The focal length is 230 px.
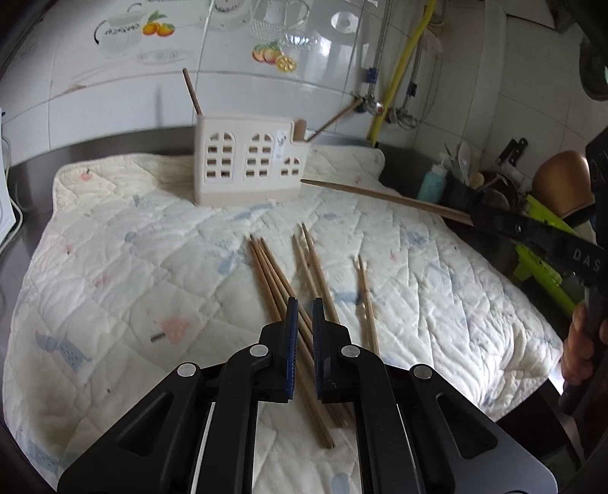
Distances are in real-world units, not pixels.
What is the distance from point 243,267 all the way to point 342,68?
491mm

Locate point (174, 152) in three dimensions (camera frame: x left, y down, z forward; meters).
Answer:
(0.245, -0.174, 0.361)

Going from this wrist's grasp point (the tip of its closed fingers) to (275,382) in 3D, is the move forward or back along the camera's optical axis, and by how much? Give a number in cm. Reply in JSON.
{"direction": "back", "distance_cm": 6.2}

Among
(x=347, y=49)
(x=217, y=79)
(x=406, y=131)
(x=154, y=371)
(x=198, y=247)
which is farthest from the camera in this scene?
(x=406, y=131)

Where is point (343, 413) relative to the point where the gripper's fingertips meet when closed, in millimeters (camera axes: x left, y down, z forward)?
(-28, 89, 9)

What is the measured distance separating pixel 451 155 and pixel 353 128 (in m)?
0.30

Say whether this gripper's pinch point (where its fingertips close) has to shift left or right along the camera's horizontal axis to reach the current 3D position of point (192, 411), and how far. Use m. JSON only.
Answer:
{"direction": "left", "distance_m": 0.034}

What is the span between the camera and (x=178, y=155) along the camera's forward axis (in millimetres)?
367

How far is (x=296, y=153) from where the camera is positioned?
37.2cm

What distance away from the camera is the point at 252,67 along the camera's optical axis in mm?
350

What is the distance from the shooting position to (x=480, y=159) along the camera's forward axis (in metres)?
0.64

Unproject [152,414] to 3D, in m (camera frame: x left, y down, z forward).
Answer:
(0.046, 0.050, 0.044)

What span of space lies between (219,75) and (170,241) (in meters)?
0.32

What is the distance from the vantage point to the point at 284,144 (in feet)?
1.14

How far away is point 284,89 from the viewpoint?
408 millimetres

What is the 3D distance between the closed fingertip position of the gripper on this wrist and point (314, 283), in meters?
0.12

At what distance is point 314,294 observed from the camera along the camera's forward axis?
237mm

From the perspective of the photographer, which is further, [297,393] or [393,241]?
[393,241]

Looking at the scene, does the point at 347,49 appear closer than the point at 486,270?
No

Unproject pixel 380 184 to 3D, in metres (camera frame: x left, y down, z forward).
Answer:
(-0.208, -0.174, 0.624)

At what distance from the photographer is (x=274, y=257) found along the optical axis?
0.907 feet

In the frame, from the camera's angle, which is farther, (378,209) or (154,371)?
(378,209)

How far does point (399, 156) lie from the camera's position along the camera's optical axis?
0.64 m

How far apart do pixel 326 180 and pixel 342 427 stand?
0.50 meters

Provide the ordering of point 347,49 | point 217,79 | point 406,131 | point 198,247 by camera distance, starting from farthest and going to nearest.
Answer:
1. point 406,131
2. point 347,49
3. point 217,79
4. point 198,247

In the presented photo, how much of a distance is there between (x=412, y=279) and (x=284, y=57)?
47.1 centimetres

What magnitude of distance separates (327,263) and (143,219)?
0.884 feet
